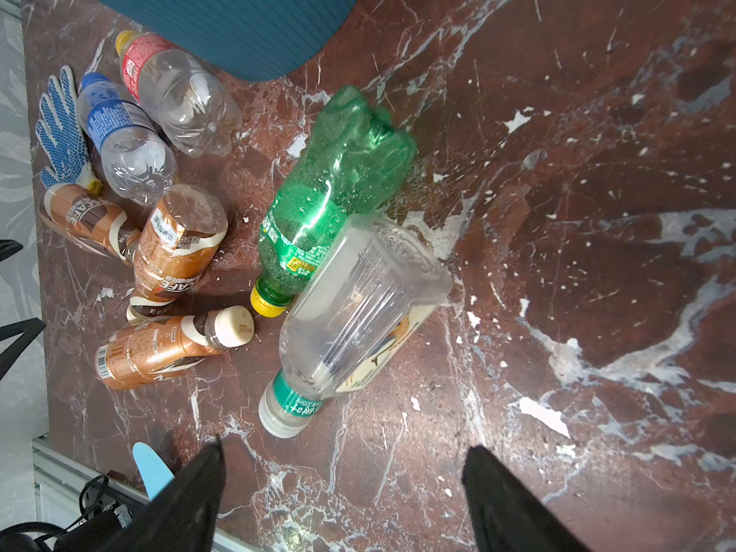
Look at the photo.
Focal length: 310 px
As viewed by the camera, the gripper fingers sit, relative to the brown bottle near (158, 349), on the right.
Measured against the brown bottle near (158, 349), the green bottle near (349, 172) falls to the right in the image.
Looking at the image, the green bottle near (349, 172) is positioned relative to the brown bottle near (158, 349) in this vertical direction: up.
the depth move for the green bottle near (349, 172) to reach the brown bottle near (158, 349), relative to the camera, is farther
